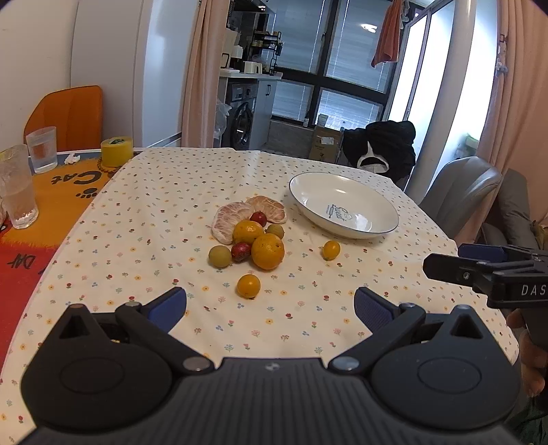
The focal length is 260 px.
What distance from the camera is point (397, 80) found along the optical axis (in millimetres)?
2112

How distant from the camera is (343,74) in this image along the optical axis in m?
2.402

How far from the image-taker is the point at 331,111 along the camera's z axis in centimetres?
271.0

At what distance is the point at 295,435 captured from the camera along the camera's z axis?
37 mm

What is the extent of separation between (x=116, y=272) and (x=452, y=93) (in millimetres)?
1599

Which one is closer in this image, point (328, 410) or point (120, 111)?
point (328, 410)

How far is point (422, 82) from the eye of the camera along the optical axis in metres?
1.459

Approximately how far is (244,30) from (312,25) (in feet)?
2.570

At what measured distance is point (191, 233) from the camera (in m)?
0.349

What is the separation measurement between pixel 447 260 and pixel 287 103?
303.3 centimetres

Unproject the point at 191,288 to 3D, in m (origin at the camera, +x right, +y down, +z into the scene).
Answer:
(-0.088, 0.066, 0.267)

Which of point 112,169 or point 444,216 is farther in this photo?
point 444,216

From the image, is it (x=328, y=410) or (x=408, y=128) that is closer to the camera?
(x=328, y=410)

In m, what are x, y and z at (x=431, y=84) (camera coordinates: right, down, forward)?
(1.133, -1.021, 1.327)

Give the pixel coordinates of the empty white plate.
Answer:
(343,202)

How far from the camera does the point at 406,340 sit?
7.2 cm

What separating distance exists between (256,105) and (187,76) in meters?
1.191

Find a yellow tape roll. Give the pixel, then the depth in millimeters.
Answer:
(116,151), 472 millimeters

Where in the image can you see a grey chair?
(466, 192)

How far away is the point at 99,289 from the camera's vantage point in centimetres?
23.5
